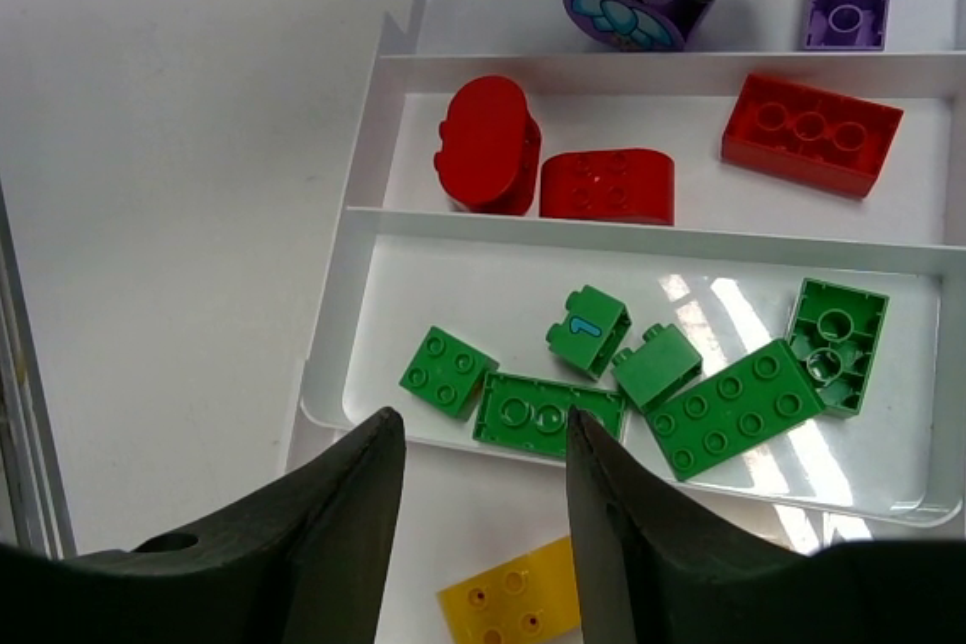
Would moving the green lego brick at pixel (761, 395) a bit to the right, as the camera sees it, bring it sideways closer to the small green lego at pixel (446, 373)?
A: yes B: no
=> B
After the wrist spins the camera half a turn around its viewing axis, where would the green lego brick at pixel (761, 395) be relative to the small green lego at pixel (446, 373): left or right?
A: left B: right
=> A
